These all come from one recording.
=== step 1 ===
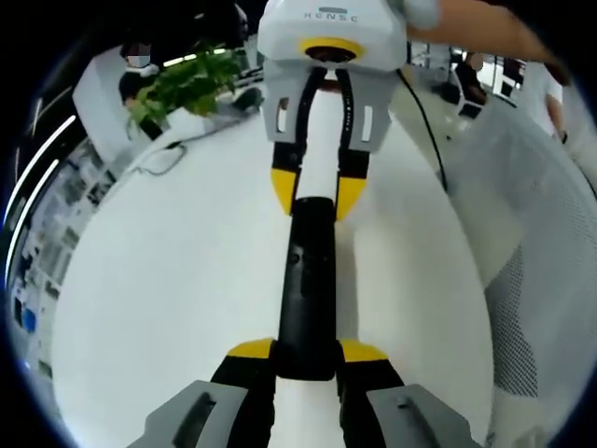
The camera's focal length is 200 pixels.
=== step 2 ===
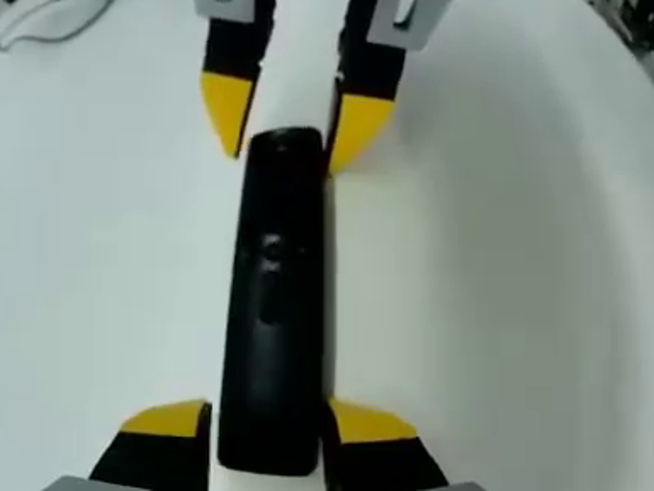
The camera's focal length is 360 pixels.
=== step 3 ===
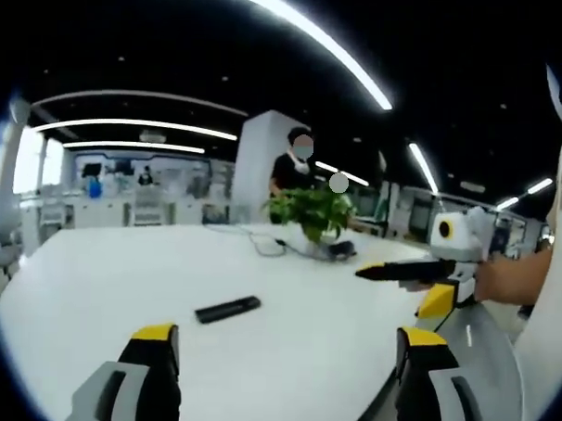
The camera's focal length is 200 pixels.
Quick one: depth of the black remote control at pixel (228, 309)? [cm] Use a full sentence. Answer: Relative to the camera, the black remote control at pixel (228, 309) sits at a depth of 34.5 centimeters.
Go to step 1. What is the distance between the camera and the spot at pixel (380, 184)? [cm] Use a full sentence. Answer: Relative to the camera, the spot at pixel (380, 184) sits at a depth of 23.6 centimeters.
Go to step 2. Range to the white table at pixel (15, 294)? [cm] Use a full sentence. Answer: The depth at the white table at pixel (15, 294) is 15.5 centimeters.
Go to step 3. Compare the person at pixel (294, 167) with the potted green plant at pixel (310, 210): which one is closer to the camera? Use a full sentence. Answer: Between the person at pixel (294, 167) and the potted green plant at pixel (310, 210), the one closer to the camera is the potted green plant.
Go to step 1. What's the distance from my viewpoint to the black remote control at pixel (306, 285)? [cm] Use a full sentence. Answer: From where the picture was taken, the black remote control at pixel (306, 285) is about 12.6 centimeters away.
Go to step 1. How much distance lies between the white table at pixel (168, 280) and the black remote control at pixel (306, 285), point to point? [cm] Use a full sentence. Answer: The white table at pixel (168, 280) and the black remote control at pixel (306, 285) are 19.3 centimeters apart.
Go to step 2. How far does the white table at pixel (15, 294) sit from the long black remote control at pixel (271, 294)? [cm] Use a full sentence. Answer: The distance separating the long black remote control at pixel (271, 294) and the white table at pixel (15, 294) is roughly 16.7 centimeters.
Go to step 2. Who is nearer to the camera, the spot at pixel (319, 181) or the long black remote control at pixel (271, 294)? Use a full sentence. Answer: The spot at pixel (319, 181) and the long black remote control at pixel (271, 294) differ in depth, and the closer of them is the long black remote control at pixel (271, 294).
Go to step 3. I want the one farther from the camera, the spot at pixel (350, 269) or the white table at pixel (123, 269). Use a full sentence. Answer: Comparing the spot at pixel (350, 269) with the white table at pixel (123, 269), the object at greater depth is the spot at pixel (350, 269).
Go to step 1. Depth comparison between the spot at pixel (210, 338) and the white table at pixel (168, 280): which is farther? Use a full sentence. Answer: Given the spot at pixel (210, 338) and the white table at pixel (168, 280), the farther one from the lens is the white table at pixel (168, 280).
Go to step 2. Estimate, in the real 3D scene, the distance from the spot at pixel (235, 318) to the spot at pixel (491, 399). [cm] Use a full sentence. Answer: The spot at pixel (491, 399) lies at a distance from the spot at pixel (235, 318) of about 10.4 centimeters.
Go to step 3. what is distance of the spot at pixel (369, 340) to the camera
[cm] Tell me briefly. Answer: The depth of the spot at pixel (369, 340) is 28.9 centimeters.
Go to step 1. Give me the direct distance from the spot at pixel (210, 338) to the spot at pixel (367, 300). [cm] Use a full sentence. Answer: The spot at pixel (210, 338) and the spot at pixel (367, 300) are 15.1 centimeters apart.
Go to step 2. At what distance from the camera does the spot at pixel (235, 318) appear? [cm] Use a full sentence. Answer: From where the picture was taken, the spot at pixel (235, 318) is about 12.4 centimeters away.
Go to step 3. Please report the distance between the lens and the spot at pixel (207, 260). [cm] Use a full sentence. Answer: In camera coordinates, the spot at pixel (207, 260) has a depth of 62.3 centimeters.
